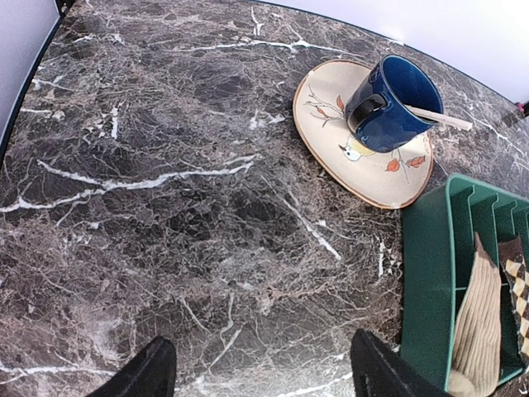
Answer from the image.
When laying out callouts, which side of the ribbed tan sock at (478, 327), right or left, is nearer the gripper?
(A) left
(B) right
A

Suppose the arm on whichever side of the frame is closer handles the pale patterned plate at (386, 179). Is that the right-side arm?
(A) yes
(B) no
A

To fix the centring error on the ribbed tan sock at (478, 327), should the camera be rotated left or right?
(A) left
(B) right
B

